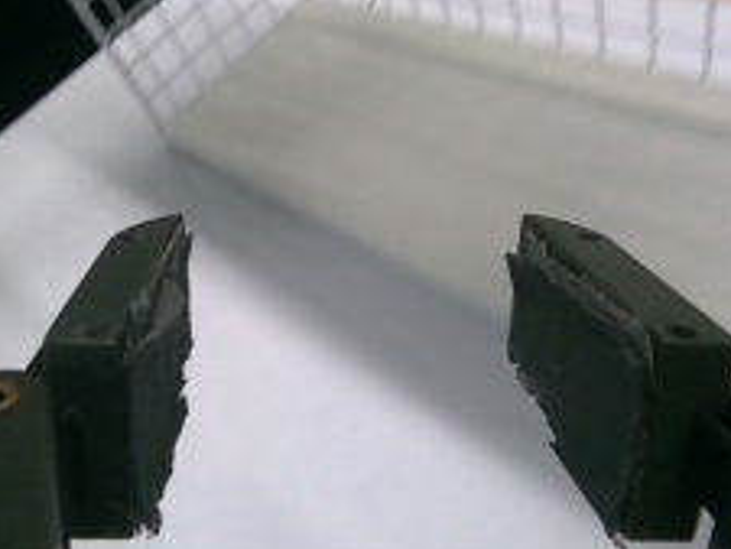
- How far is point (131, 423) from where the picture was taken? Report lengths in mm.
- 71 mm
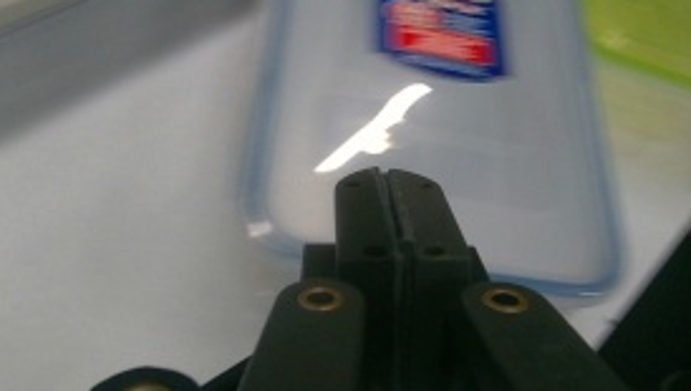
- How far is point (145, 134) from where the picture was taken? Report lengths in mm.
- 233 mm
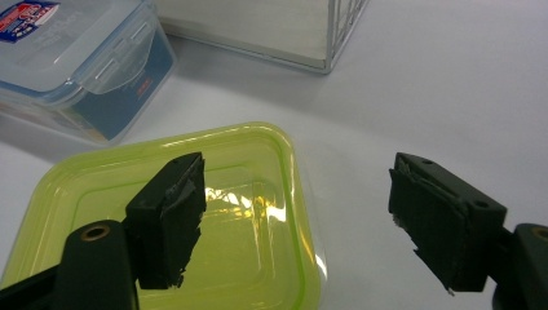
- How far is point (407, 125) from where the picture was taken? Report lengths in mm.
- 213 mm
